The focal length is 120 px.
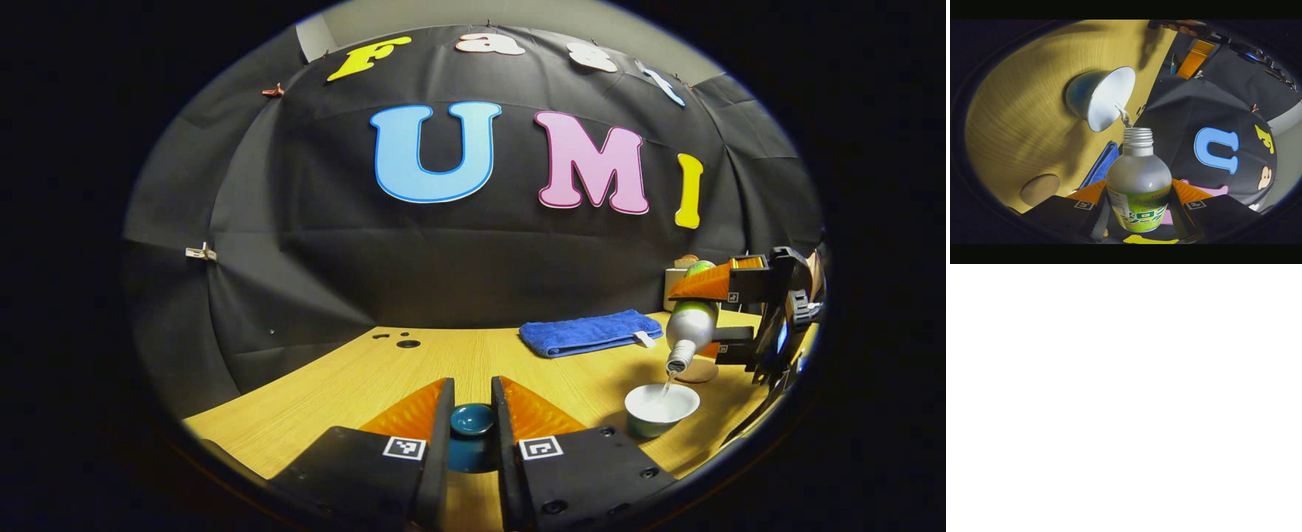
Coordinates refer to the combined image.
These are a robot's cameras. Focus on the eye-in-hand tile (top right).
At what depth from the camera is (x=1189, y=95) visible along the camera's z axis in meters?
0.54

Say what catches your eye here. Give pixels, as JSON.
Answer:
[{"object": "round coaster", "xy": [1040, 189]}]

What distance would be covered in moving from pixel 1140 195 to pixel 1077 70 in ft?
0.53

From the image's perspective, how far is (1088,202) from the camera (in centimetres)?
7.0

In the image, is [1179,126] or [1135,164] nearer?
[1135,164]

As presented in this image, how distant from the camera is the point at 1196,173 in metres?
0.47

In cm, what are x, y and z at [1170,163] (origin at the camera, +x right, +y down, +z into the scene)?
(23.0, 18.9, 55.3)

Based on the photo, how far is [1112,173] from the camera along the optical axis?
9.2cm

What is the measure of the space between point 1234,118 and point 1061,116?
72.7 cm

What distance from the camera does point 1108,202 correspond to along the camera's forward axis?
0.319 feet

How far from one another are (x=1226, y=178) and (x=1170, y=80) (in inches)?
28.11

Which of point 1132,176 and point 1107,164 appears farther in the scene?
point 1107,164

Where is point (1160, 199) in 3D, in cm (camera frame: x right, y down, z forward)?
(2.8, 6.7, 8.1)

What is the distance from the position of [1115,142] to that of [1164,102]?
0.39 metres

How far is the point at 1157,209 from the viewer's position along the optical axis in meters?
0.08

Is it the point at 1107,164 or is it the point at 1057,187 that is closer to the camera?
the point at 1057,187

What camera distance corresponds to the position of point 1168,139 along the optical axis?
57.5cm

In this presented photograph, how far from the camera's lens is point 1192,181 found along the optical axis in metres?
0.48
